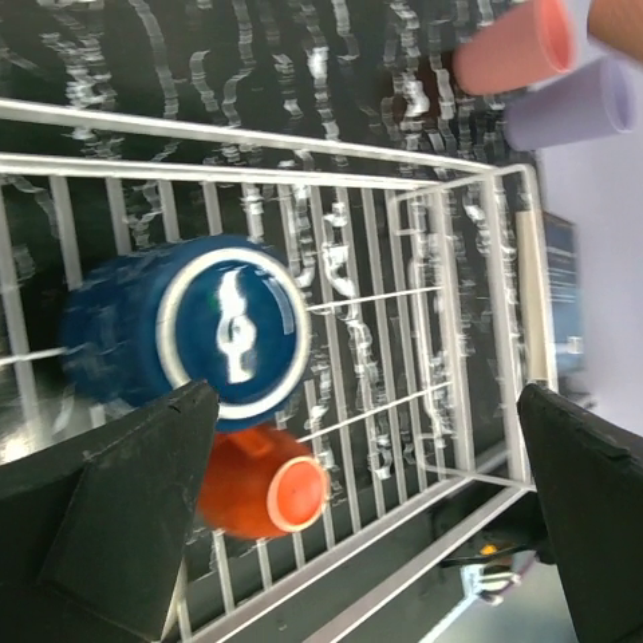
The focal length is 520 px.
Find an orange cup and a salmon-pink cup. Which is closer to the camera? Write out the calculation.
Orange cup: pixel (265, 488), depth ≈ 25.8 cm
Salmon-pink cup: pixel (525, 47), depth ≈ 50.2 cm
Compare the depths: 25.8 < 50.2
Closer: orange cup
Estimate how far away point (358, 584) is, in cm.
43.1
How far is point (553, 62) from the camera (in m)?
0.506
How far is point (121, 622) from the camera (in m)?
0.091
